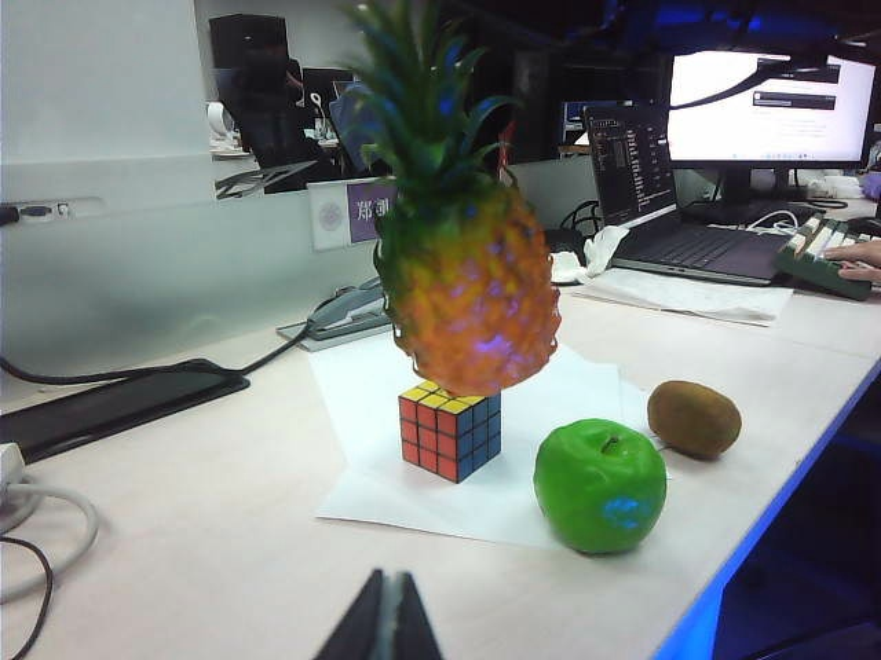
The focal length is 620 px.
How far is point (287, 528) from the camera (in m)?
0.415
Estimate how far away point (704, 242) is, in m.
1.108
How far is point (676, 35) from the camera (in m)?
0.295
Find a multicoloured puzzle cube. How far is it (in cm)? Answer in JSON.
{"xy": [450, 431], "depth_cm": 44.6}
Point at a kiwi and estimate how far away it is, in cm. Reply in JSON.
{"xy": [691, 420], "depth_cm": 48.0}
